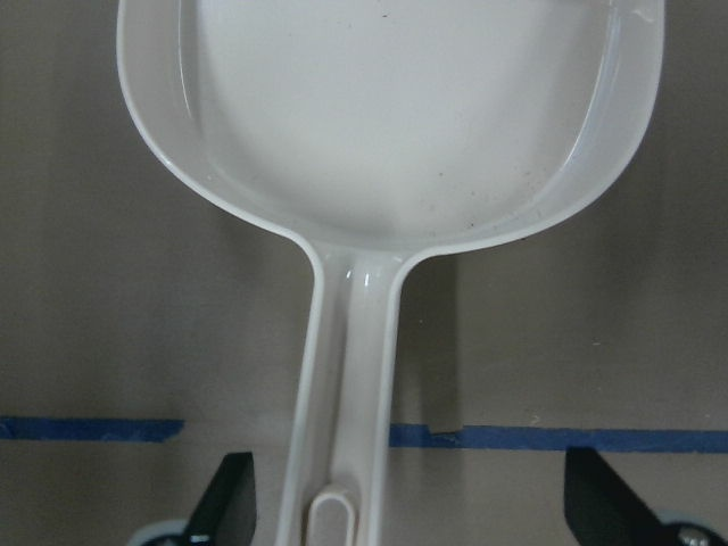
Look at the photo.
estimated 3D distance, the spot at pixel 706,120 to the spot at pixel 245,282	0.233 m
distance from camera to the spot at pixel 534,19	0.256 m
camera-to-spot at pixel 549,457 distance	0.237 m
the spot at pixel 245,282 observed depth	0.247 m
depth to the spot at pixel 563,248	0.247 m
measured depth of the spot at pixel 614,394	0.240 m
